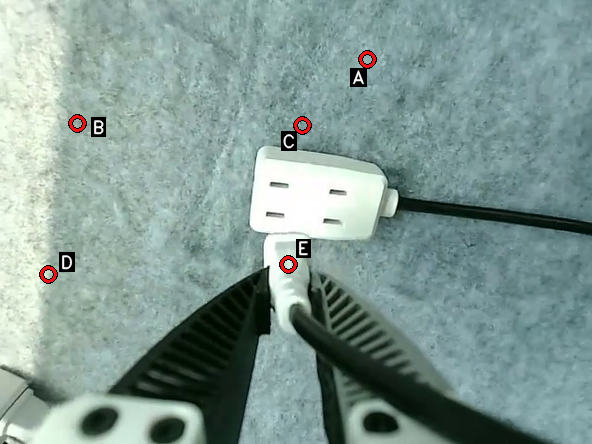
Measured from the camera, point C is 6.4 inches away.
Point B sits 6.5 inches from the camera.
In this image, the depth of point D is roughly 7.7 inches.
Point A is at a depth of 6.0 inches.
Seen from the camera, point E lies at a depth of 5.2 inches.
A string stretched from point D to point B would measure 3.0 inches.
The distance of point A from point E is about 3.2 inches.
